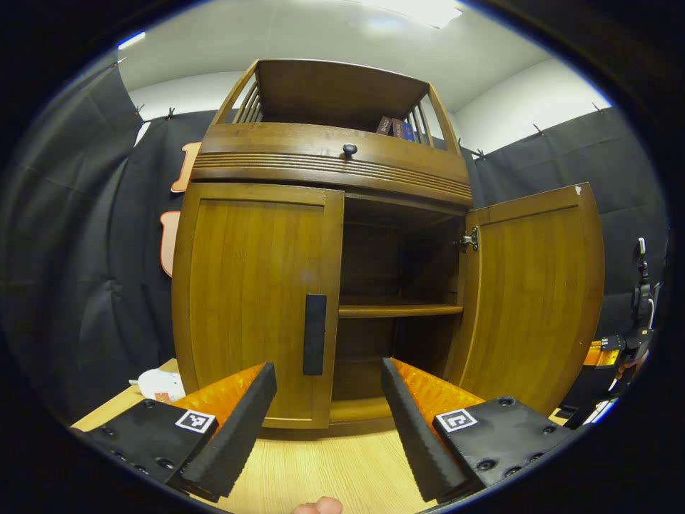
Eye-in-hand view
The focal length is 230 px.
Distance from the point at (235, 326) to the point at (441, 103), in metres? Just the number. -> 0.795
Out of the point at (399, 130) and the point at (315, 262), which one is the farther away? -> point at (399, 130)
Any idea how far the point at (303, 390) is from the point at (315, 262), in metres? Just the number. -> 0.260
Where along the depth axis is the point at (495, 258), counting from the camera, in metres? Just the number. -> 0.364
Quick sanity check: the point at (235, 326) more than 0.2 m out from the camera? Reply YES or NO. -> YES
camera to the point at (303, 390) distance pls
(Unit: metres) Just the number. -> 0.334
